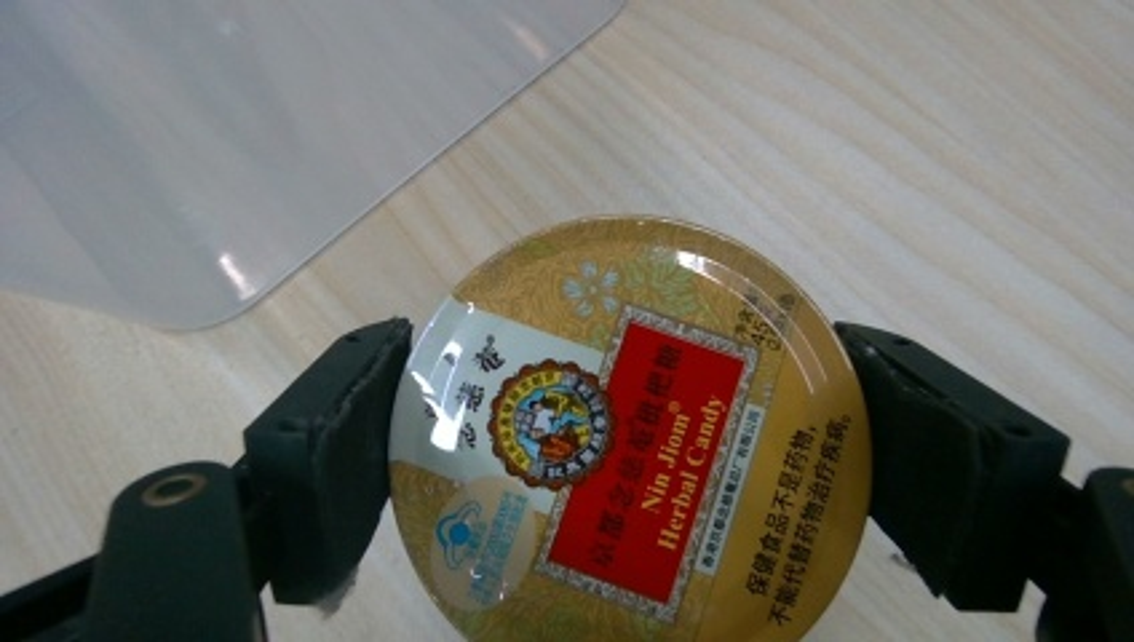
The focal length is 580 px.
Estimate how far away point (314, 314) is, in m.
0.15
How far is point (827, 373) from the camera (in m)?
0.07
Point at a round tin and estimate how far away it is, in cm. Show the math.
Location: (632, 434)
Endpoints: (394, 427), (867, 427)
Size in the image = 867 - 394 = 473 px
Real size: about 6.0 cm
Depth = focal length * real size / size in the image = 580 * 6.0 / 473 = 7.4 cm
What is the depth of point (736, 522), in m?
0.07
